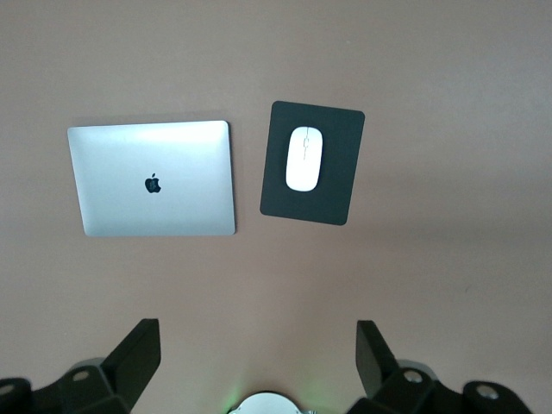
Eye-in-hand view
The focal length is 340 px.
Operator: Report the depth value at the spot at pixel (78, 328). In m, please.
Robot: ~0.715m
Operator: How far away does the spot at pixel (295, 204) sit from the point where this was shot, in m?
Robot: ~0.626m
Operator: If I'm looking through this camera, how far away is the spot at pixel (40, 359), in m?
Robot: ~0.738m
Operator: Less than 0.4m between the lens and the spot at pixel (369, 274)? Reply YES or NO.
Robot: NO
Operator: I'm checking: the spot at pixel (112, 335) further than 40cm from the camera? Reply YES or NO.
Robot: YES
